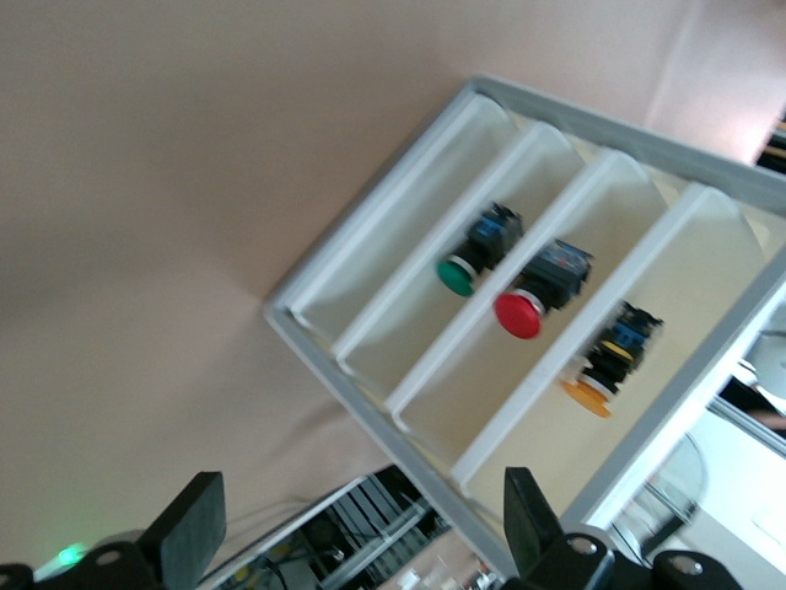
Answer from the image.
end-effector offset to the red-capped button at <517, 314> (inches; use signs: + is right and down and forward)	4, -2, 7
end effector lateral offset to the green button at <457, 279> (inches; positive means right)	2
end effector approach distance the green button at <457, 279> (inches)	9
